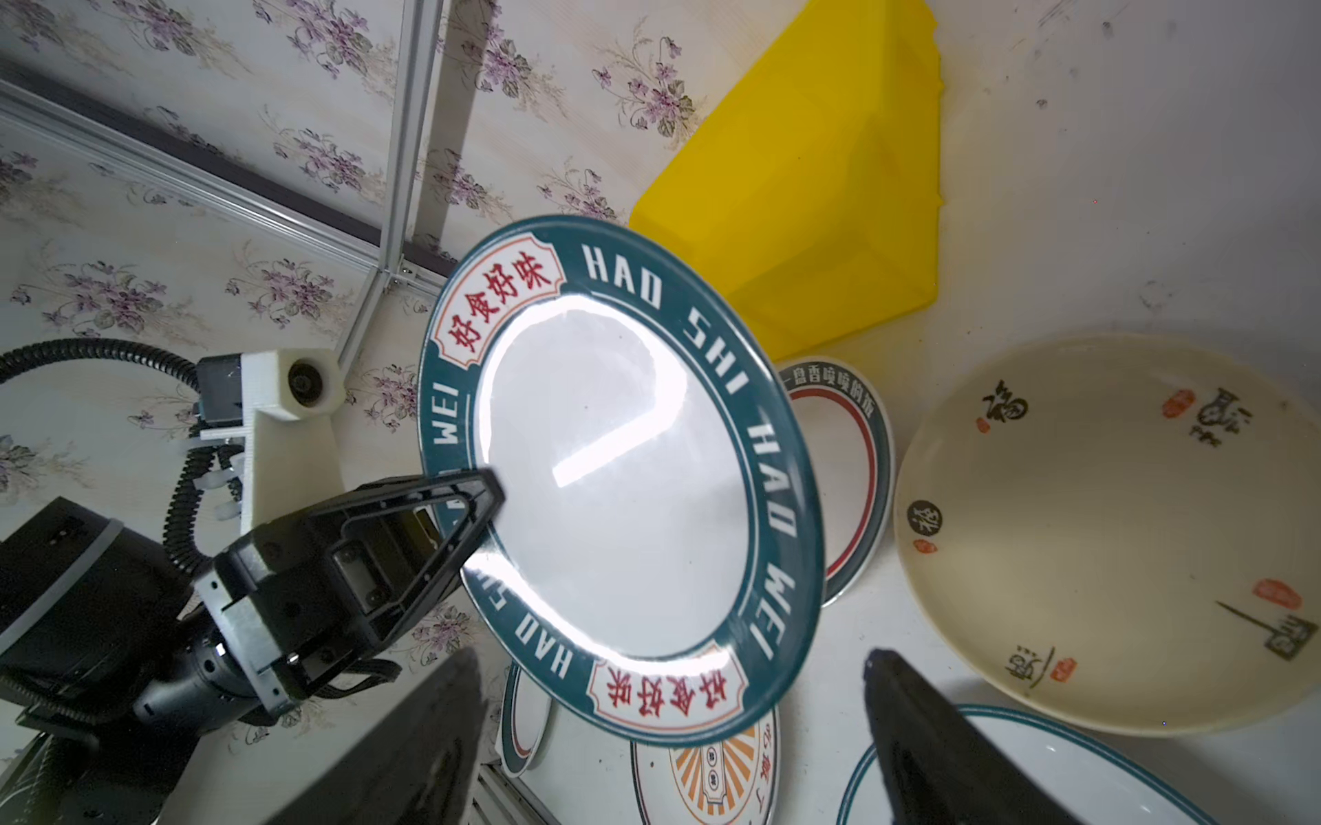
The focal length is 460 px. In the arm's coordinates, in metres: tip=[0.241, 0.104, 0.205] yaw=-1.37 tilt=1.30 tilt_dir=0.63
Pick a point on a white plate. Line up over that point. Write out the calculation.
White plate: at (1108, 792)
Spot straight below the gripper: (1056, 704)
Gap right in the picture: about 0.003 m
Gap up in the picture: about -0.025 m
Picture right, in the arm's axes = (cos(yaw), sin(yaw)) = (cos(-1.37), sin(-1.37)) = (0.199, -0.980)
Picture up, in the arm's axes = (-sin(yaw), cos(yaw)) = (0.980, 0.199)
Move = gap right * picture right + gap up * picture up = 0.003 * (0.199, -0.980) + (-0.025) * (0.980, 0.199) = (-0.024, -0.008) m
Target = tip + move = (0.241, 0.104) + (-0.024, -0.008) = (0.217, 0.096) m
Length of the move = sqrt((-0.024)^2 + (-0.008)^2) = 0.025 m
Already lined up (within 0.02 m)? 0.025 >= 0.02, so no
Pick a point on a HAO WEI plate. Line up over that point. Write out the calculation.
HAO WEI plate: at (598, 382)
Spot straight below the gripper: (1056, 704)
Gap right in the picture: about -0.027 m
Gap up in the picture: about 0.084 m
Picture right, in the arm's axes = (cos(yaw), sin(yaw)) = (cos(-1.37), sin(-1.37)) = (0.199, -0.980)
Picture up, in the arm's axes = (-sin(yaw), cos(yaw)) = (0.980, 0.199)
Move = gap right * picture right + gap up * picture up = -0.027 * (0.199, -0.980) + 0.084 * (0.980, 0.199) = (0.077, 0.043) m
Target = tip + move = (0.241, 0.104) + (0.077, 0.043) = (0.318, 0.147) m
Length of the move = sqrt(0.077^2 + 0.043^2) = 0.088 m
Already lined up (within 0.02 m)? 0.088 >= 0.02, so no
